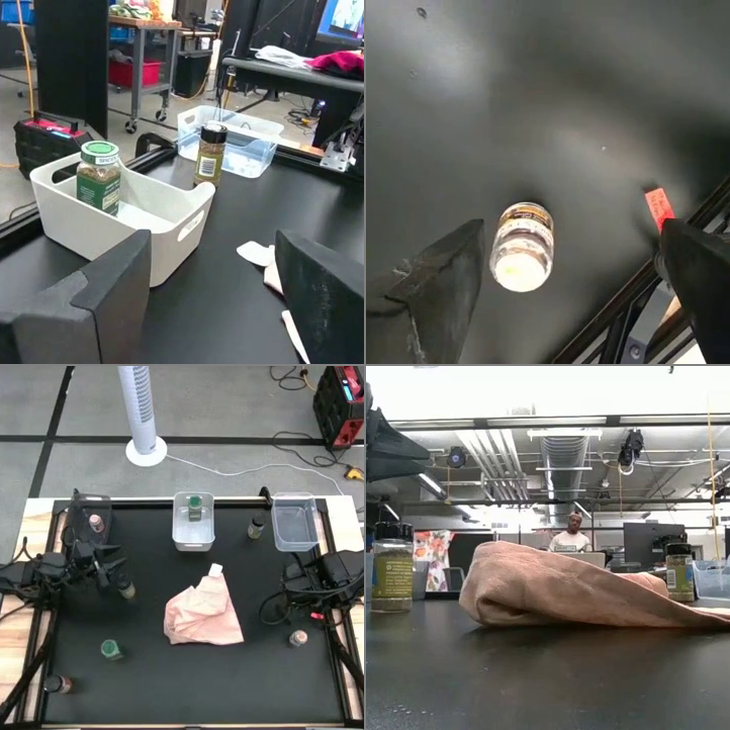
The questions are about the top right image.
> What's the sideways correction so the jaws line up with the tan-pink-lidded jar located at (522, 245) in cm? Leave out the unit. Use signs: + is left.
2.8
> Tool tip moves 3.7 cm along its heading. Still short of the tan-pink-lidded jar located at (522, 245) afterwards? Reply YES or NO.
YES
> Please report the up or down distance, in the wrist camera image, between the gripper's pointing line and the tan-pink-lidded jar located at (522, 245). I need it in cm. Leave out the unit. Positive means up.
-5.2
